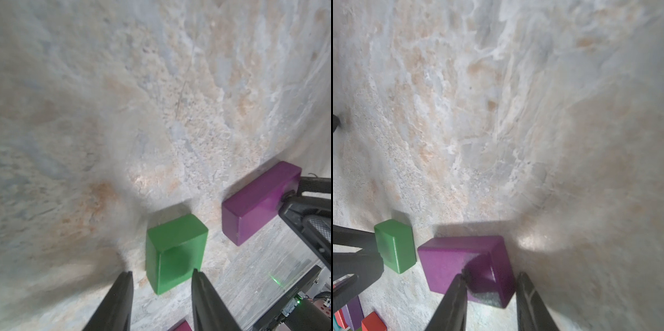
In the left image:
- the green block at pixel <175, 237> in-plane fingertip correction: 0.006 m right, then 0.024 m up.
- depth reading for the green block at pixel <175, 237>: 0.086 m.
